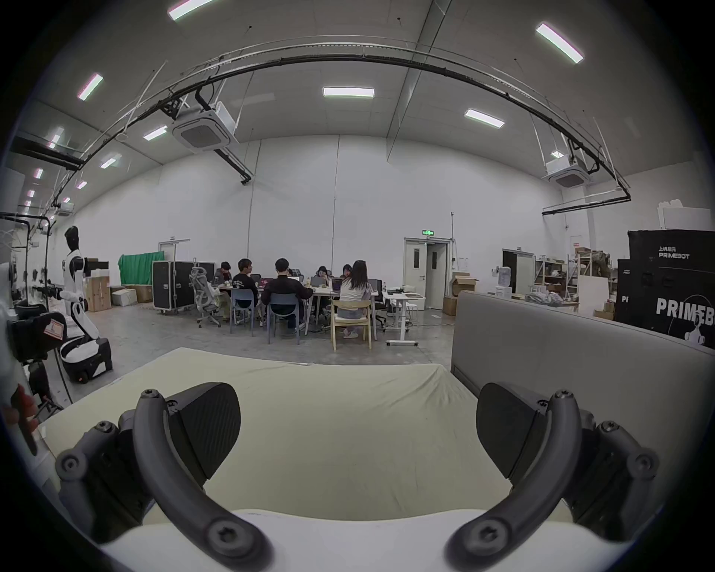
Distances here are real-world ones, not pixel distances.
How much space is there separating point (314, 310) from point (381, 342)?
181.2 cm

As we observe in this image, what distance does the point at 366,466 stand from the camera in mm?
516

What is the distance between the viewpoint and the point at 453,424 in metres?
0.696

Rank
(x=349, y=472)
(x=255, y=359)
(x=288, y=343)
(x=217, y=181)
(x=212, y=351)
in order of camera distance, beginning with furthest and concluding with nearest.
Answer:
(x=217, y=181) → (x=288, y=343) → (x=212, y=351) → (x=255, y=359) → (x=349, y=472)

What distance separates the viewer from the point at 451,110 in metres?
3.955

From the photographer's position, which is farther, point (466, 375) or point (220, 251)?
point (220, 251)

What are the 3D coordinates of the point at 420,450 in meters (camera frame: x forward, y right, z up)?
(0.576, 0.221, -0.572)

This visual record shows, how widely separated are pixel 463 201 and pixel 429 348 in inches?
209.36

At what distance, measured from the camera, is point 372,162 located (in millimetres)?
5779

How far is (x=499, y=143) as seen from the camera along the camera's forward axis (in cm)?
484.6

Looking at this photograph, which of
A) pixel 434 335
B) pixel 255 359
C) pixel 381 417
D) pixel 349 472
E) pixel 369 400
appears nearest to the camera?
pixel 349 472

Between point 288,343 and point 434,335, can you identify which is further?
point 434,335

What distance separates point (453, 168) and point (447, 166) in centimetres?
24.2

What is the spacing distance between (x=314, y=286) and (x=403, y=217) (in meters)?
3.427

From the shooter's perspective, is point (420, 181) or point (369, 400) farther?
point (420, 181)

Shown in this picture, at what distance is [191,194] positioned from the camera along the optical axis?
17.897 feet

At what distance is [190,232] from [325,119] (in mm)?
5632

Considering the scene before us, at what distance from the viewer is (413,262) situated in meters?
6.196

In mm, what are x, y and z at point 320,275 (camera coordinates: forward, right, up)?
(4757, -825, 263)

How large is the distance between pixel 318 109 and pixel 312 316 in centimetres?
544.0

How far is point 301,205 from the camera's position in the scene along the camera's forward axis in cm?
576.0

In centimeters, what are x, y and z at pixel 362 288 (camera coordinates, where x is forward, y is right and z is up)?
(281.9, 7.1, -2.9)

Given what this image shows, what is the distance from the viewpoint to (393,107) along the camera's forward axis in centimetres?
427.6
